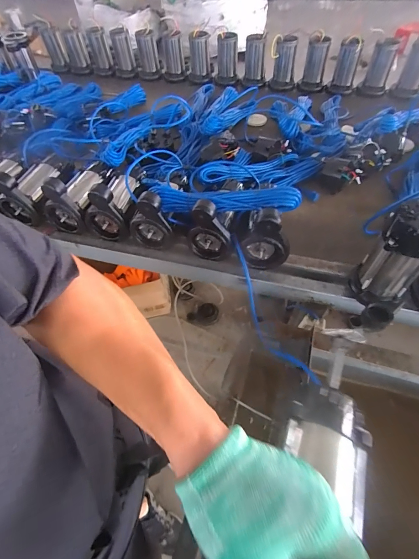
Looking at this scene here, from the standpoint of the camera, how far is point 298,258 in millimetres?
766

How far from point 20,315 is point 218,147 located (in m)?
0.83

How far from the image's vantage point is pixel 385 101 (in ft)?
4.11

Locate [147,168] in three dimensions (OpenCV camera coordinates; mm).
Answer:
(-196, -352, 944)

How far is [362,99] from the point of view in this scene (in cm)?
128.7

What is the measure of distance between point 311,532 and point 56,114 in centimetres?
146.5

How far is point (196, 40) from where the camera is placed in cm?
128.6

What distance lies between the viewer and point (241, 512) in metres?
0.18

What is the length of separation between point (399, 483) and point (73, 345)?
0.77 meters

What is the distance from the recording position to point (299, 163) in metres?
0.92

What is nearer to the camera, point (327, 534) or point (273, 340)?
point (327, 534)

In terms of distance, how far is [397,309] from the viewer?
2.113ft

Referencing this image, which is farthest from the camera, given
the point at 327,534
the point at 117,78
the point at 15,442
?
the point at 117,78

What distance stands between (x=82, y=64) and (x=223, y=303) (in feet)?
4.93

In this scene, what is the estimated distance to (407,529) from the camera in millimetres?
616

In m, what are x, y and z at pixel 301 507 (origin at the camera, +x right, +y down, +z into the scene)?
(0.056, 0.137, 0.180)

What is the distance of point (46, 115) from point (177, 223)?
833 millimetres

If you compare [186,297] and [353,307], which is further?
[186,297]

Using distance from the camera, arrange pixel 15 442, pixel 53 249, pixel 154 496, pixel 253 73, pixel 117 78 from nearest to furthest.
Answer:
1. pixel 15 442
2. pixel 53 249
3. pixel 154 496
4. pixel 253 73
5. pixel 117 78

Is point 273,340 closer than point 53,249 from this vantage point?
No

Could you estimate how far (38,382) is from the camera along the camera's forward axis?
0.739ft

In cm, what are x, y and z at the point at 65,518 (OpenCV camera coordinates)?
(-12.3, 20.3, 25.3)

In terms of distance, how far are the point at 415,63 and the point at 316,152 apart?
65.1 cm
